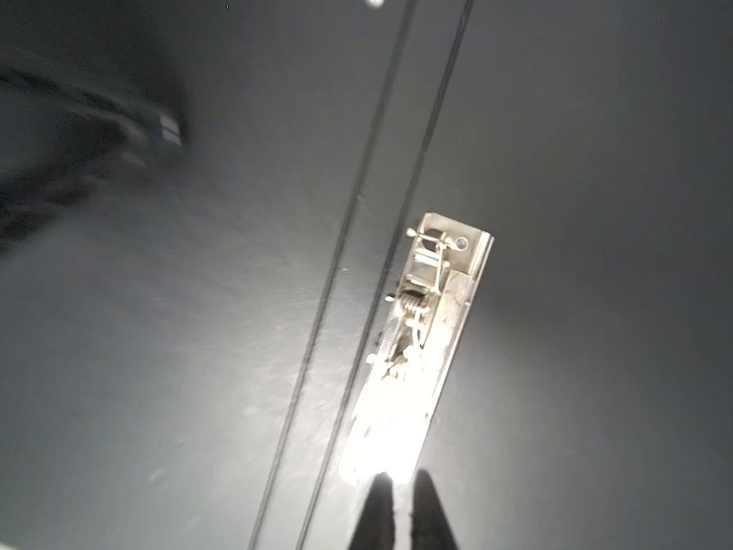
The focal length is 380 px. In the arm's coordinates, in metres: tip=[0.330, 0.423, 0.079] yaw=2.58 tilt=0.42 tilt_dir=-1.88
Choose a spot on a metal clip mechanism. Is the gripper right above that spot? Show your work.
Metal clip mechanism: at (409, 361)
Spot straight below the gripper: (417, 399)
Offset right in the image ≈ -0.003 m
Offset up in the image ≈ 0.015 m
Image right, in the arm's axes = (cos(yaw), sin(yaw)) = (cos(2.58), sin(2.58)) = (-0.846, 0.533)
Image up, in the arm's axes = (-sin(yaw), cos(yaw)) = (-0.533, -0.846)
Move = offset right × image right + offset up × image up = -0.003 × (-0.846, 0.533) + 0.015 × (-0.533, -0.846) = (-0.005, -0.014) m
Target = tip + move = (0.330, 0.423) + (-0.005, -0.014) = (0.325, 0.409) m
Distance to move = √((-0.005)² + (-0.014)²) = 0.015 m
Lined up (within 0.02 m)? 0.015 < 0.02, so yes
